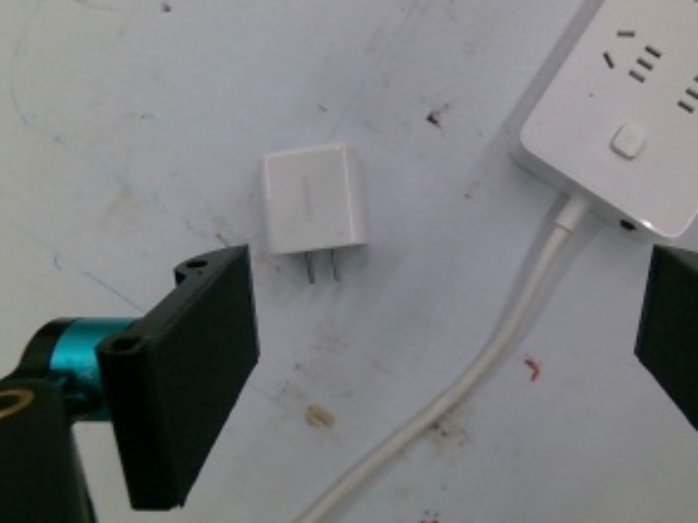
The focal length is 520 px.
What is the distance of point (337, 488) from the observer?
266 mm

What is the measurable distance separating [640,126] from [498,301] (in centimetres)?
10.3

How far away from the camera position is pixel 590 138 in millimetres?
217

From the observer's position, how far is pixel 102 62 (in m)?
0.29

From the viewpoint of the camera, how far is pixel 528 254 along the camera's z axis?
25.0 cm

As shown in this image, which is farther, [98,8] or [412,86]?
[98,8]

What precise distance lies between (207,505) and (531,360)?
0.19m

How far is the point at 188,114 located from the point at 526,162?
0.18 m

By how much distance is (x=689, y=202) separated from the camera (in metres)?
0.21

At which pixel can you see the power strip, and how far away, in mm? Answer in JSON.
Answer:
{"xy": [668, 93], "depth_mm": 212}

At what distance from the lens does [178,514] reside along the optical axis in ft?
0.93

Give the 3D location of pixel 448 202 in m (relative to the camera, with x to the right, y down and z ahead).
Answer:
(0.051, -0.030, 0.257)

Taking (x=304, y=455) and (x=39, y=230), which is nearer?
(x=304, y=455)

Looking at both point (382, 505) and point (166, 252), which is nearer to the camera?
point (382, 505)

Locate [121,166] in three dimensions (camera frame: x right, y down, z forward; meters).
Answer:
(-0.120, -0.050, 0.289)

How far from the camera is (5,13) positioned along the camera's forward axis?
0.30 metres

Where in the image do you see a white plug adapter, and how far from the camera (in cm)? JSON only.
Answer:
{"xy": [315, 202], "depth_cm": 24.5}

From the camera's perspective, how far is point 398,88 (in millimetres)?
262

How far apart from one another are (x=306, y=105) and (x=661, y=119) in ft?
0.56
